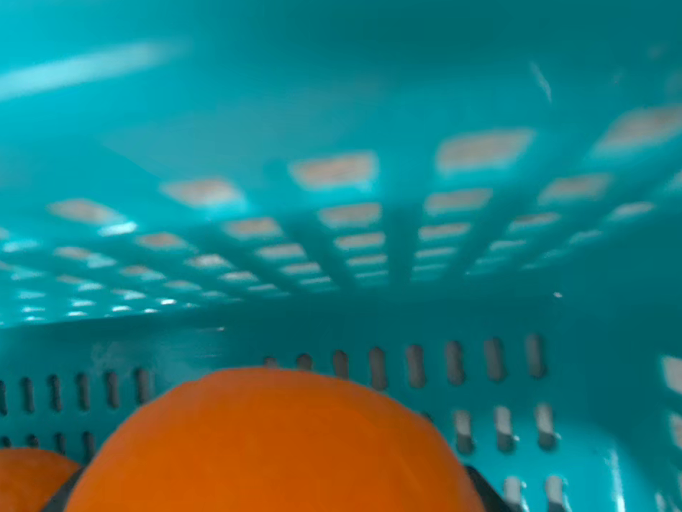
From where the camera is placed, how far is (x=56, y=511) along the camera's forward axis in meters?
0.076

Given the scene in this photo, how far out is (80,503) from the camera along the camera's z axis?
0.069 m

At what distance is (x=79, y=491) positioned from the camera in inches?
2.81

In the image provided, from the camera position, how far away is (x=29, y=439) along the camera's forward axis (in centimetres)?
16.4
